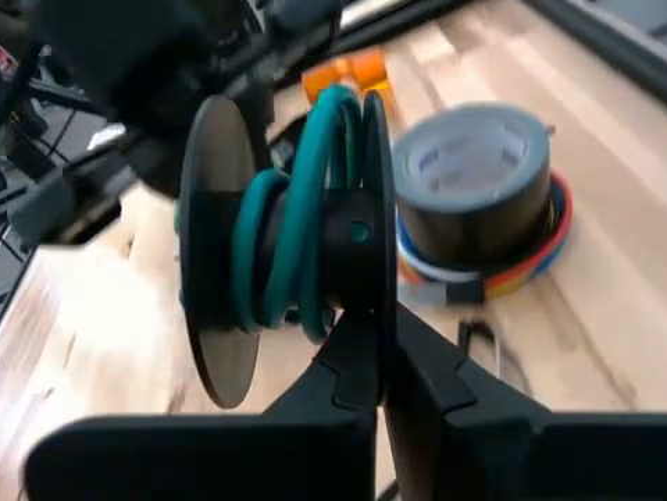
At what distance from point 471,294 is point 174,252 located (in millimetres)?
333

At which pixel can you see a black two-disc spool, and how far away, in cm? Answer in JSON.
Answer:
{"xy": [350, 256], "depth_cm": 9.8}

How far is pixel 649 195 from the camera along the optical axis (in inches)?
12.37

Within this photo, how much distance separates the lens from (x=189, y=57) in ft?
0.625

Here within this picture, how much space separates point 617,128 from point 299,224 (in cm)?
37.0

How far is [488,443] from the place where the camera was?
46mm

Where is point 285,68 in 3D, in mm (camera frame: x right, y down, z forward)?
(-26, -97, 239)

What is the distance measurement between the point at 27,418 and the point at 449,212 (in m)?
0.425

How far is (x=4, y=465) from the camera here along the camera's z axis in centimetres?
38.7

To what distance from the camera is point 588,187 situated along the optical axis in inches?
13.32

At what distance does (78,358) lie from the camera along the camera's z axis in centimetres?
44.3

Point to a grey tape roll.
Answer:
(475,181)

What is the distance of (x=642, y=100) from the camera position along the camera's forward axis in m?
0.374

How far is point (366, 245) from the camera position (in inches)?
3.87

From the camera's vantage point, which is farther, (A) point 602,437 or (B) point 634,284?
(B) point 634,284

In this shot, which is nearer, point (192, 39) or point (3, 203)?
point (192, 39)

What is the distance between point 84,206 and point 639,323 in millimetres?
304

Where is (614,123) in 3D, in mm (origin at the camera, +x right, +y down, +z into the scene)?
(231, -105, 370)
